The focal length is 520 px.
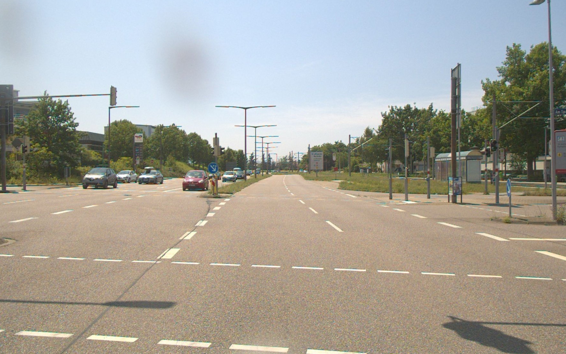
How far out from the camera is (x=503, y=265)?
28.9 feet

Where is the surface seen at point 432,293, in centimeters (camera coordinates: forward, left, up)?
(672, -193, -143)

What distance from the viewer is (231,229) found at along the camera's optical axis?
1379 centimetres

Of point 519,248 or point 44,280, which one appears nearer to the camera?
point 44,280

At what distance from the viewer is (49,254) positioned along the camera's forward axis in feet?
30.9

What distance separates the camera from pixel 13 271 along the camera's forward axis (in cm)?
775

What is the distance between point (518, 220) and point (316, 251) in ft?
31.1

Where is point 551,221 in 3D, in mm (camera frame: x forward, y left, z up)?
(16480, -8491, -1338)

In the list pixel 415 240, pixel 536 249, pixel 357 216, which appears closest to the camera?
pixel 536 249

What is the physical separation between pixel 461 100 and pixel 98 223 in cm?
1867

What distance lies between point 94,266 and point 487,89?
62996 mm

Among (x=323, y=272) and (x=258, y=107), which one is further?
(x=258, y=107)

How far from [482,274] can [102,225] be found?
10300 millimetres

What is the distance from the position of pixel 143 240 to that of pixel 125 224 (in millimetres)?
3387

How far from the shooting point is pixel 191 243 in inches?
434

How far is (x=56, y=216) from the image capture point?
652 inches

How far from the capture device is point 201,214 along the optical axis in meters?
18.4

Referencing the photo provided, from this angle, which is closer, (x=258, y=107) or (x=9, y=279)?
(x=9, y=279)

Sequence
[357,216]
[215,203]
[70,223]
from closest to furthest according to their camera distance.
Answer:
[70,223] < [357,216] < [215,203]

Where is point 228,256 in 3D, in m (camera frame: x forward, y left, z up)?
(9.33, 0.99, -1.37)

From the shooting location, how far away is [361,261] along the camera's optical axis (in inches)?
354

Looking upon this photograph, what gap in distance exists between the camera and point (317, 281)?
7339 millimetres

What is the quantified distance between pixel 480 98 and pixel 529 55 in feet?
23.1
